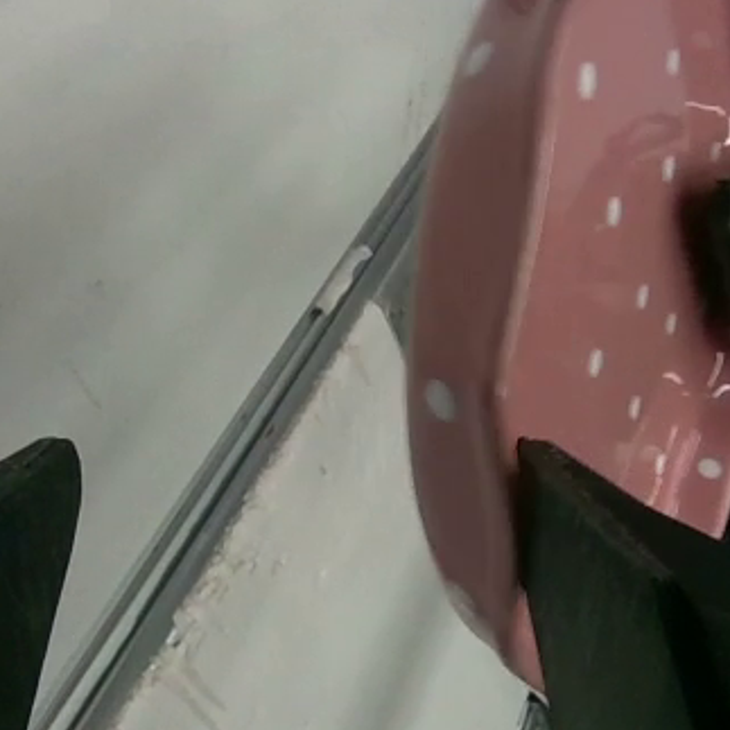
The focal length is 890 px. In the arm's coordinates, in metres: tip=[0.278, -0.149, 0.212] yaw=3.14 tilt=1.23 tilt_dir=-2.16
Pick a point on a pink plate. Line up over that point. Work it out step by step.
Pink plate: at (627, 77)
Going straight down, the gripper lands at: (290, 459)
Gap right in the picture ≈ 0.076 m
Gap up in the picture ≈ 0.079 m
Picture right, in the arm's axes = (cos(yaw), sin(yaw)) = (cos(3.14), sin(3.14)) = (-1.000, 0.002)
Picture up, in the arm's axes = (-sin(yaw), cos(yaw)) = (-0.002, -1.000)
Move = gap right × picture right + gap up × picture up = 0.076 × (-1.000, 0.002) + 0.079 × (-0.002, -1.000) = (-0.076, -0.079) m
New position = tip + move = (0.278, -0.149) + (-0.076, -0.079) = (0.202, -0.228) m
Distance to move = √((-0.076)² + (-0.079)²) = 0.110 m
Lined up already (within 0.02 m)? 0.110 ≥ 0.02, so no
